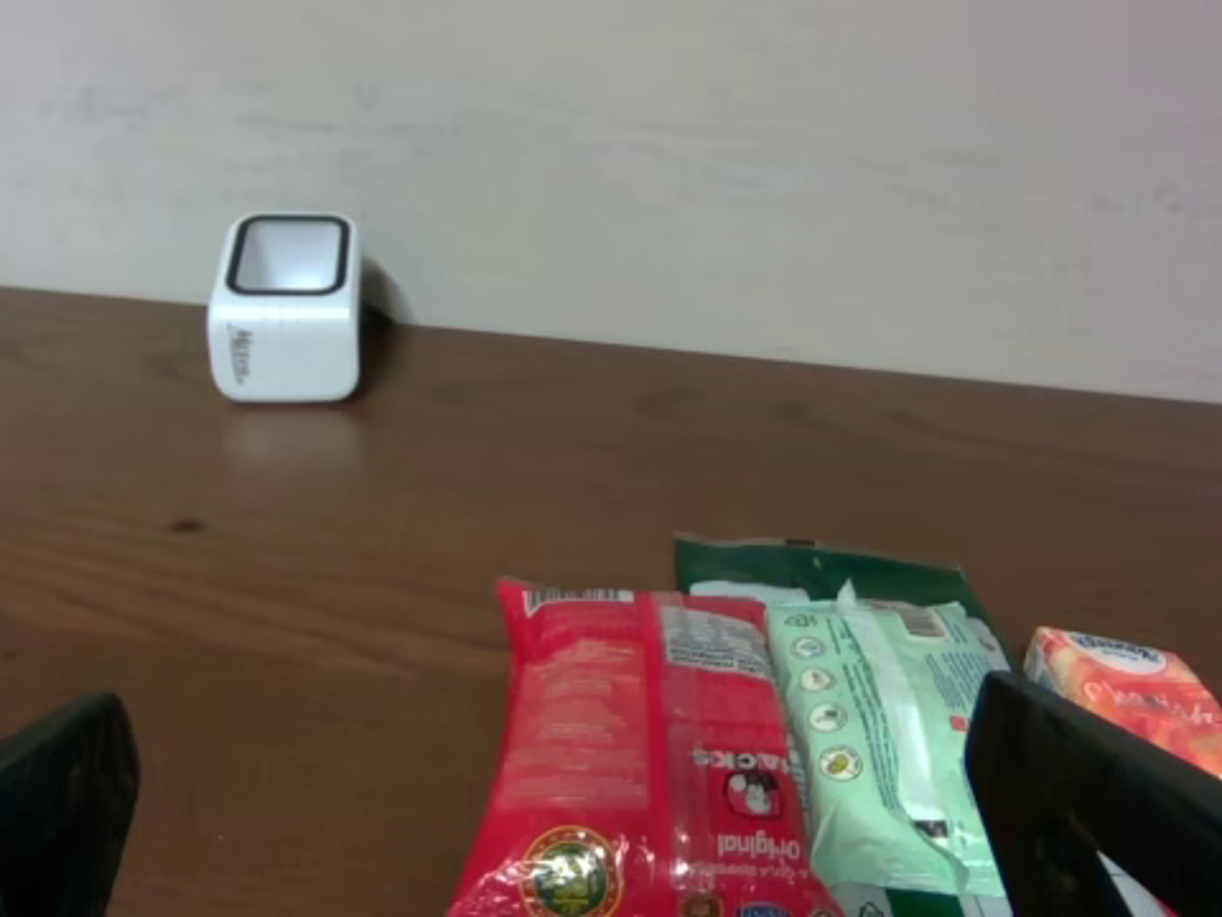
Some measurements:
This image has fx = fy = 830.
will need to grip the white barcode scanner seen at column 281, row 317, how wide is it 8.6 centimeters
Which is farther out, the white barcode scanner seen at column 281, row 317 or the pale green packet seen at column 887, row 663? The white barcode scanner
